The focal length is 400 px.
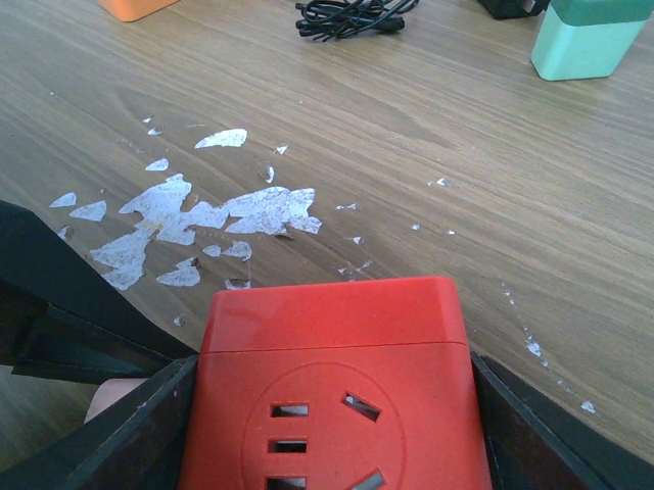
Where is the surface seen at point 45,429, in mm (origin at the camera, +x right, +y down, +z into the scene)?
(-98, 63, 137)

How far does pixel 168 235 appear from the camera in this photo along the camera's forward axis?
0.584ft

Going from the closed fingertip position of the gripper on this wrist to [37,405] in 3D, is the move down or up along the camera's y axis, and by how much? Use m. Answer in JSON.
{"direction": "down", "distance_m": 0.024}

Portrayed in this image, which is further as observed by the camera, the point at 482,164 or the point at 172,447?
the point at 482,164

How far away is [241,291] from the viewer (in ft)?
0.310

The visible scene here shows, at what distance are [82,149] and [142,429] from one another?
0.191m

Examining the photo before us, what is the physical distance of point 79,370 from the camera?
4.89 inches

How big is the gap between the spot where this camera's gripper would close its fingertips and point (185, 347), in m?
0.050

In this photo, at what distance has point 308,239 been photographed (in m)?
0.173

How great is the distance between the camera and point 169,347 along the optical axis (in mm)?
115

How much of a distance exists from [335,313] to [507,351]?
0.086 m

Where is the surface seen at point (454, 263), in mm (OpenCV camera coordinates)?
(51, 7, 162)

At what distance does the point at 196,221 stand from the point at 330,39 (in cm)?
15.2

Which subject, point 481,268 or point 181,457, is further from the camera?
point 481,268

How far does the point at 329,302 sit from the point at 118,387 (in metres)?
0.073

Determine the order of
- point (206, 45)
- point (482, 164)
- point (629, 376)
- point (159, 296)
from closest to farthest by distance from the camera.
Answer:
point (629, 376) → point (159, 296) → point (482, 164) → point (206, 45)

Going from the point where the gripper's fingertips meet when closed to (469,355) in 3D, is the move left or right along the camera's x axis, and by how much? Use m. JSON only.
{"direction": "right", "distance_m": 0.029}

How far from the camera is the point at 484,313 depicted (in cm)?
15.0

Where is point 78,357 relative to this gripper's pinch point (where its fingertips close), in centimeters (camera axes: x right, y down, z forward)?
(-7.8, 0.2, 2.7)

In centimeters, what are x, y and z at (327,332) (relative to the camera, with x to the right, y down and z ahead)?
(0.0, 1.8, 8.6)

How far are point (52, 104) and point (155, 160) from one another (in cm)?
9.0

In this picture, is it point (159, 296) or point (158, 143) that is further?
point (158, 143)

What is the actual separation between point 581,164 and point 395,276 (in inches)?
4.24

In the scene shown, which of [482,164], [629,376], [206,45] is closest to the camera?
[629,376]

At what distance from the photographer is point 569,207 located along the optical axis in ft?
0.570

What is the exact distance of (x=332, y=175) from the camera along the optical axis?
19.1 cm

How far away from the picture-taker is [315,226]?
176 mm
